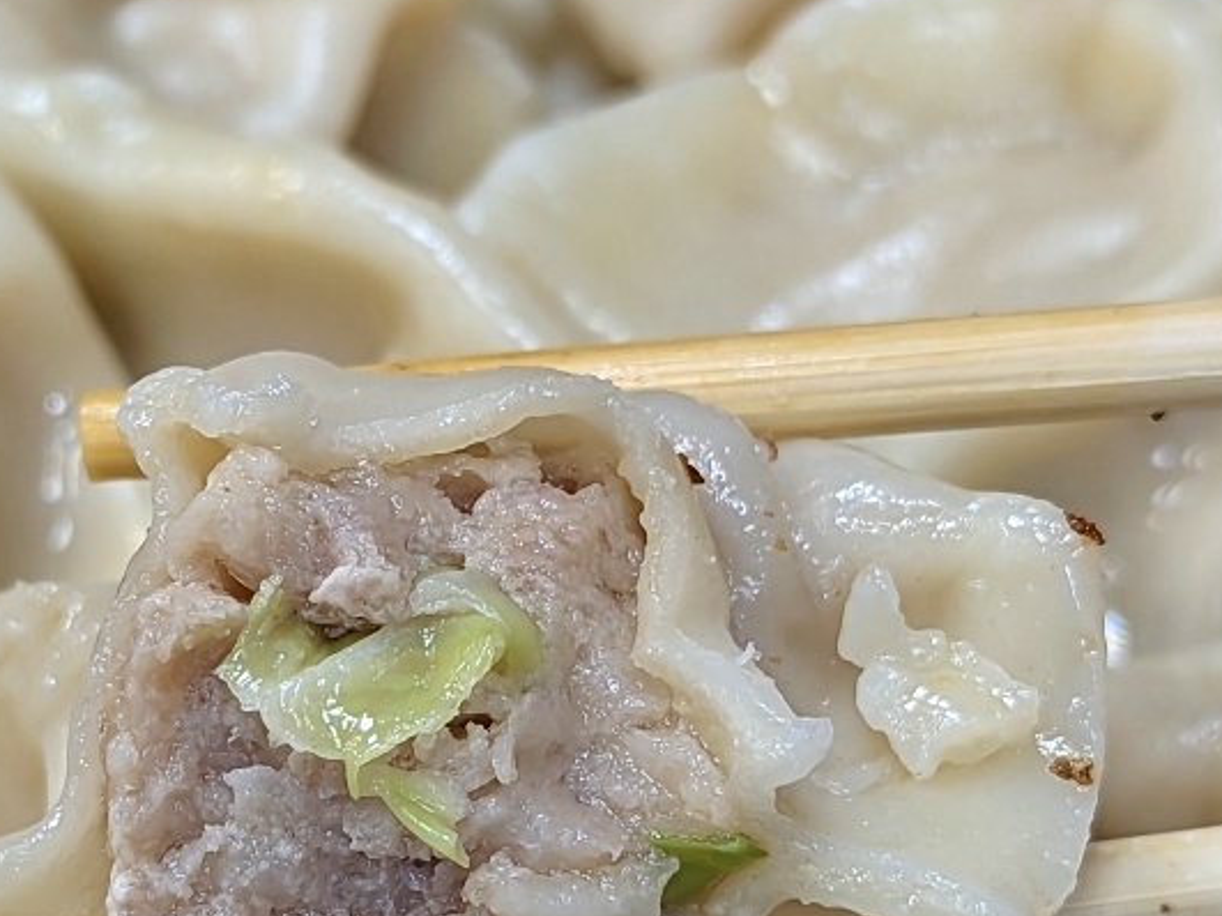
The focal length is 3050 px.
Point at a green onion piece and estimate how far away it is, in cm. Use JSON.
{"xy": [380, 687], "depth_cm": 11.6}
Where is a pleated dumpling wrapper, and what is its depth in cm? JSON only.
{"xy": [507, 742], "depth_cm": 11.6}
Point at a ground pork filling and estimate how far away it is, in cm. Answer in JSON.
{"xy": [514, 751], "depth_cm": 11.7}
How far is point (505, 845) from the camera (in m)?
0.12
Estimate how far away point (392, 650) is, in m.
0.12
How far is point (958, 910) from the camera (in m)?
0.12
